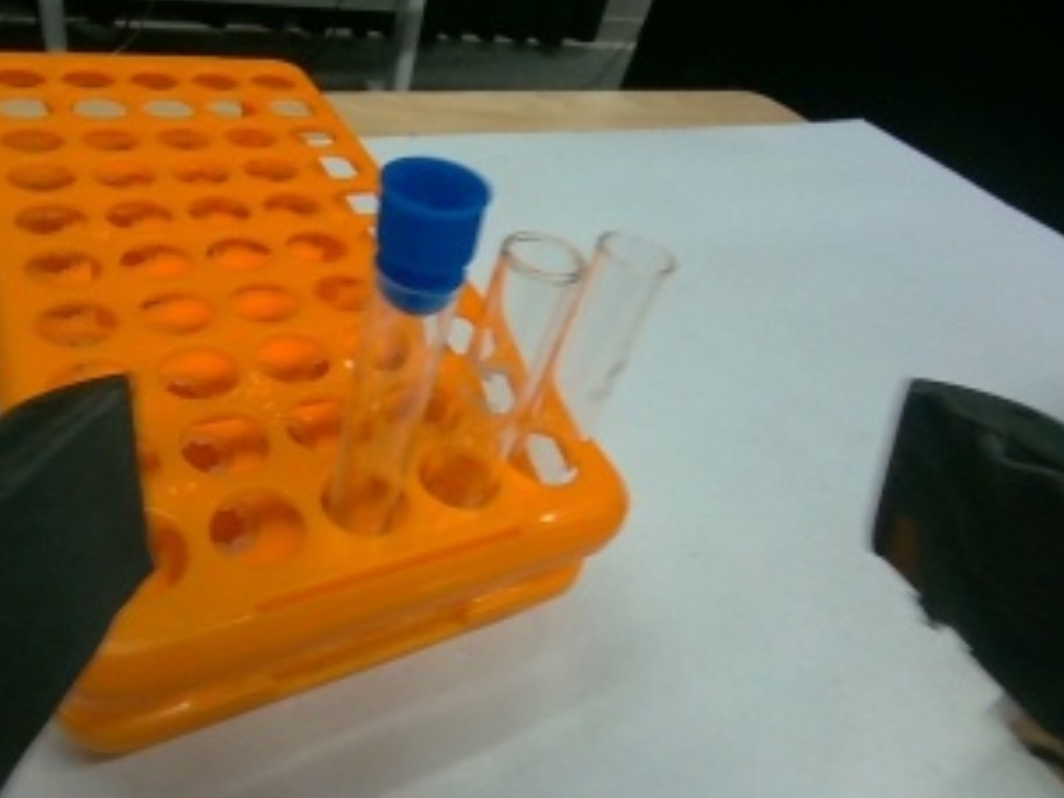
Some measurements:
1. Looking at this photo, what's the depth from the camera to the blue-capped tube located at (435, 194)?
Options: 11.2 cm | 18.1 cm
11.2 cm
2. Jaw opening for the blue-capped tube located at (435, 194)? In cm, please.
1.4 cm
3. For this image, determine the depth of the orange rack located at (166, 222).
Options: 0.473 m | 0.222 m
0.222 m
